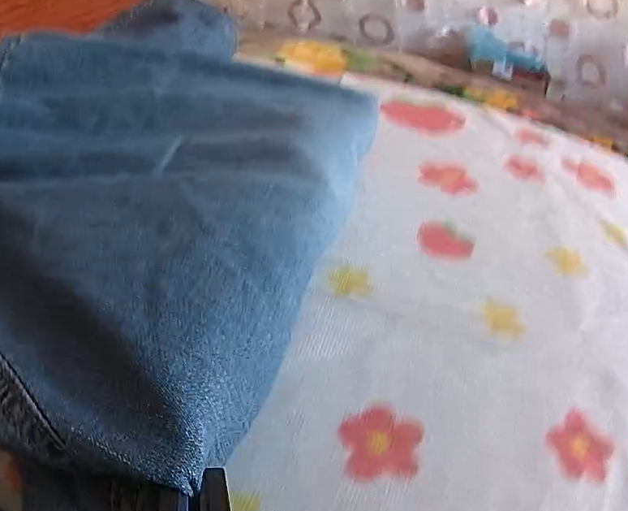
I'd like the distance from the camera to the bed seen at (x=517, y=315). Its depth is about 242 millimeters.
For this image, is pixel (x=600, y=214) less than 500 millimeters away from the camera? Yes.
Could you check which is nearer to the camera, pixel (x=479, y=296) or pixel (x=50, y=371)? Pixel (x=50, y=371), it seems.
